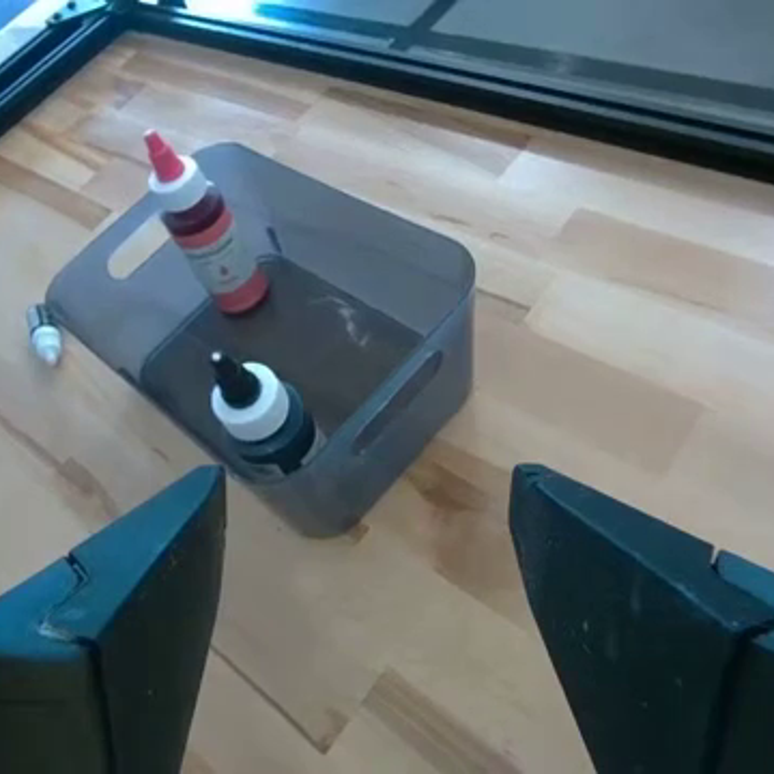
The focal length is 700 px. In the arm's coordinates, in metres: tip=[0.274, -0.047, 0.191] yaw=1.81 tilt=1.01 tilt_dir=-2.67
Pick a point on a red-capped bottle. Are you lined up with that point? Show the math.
Red-capped bottle: pixel (198, 218)
Going straight down, the gripper lands at: (527, 719)
Error right in the picture ≈ -0.121 m
Error up in the picture ≈ 0.231 m
Picture right, in the arm's axes = (cos(yaw), sin(yaw)) = (cos(1.81), sin(1.81)) = (-0.237, 0.972)
Picture up, in the arm's axes = (-sin(yaw), cos(yaw)) = (-0.972, -0.237)
Move = error right × picture right + error up × picture up = -0.121 × (-0.237, 0.972) + 0.231 × (-0.972, -0.237) = (-0.196, -0.172) m
Goal = tip + move = (0.274, -0.047) + (-0.196, -0.172) = (0.078, -0.219) m
Distance to move = √((-0.196)² + (-0.172)²) = 0.261 m
Lined up (within 0.02 m)? 0.261 ≥ 0.02, so no
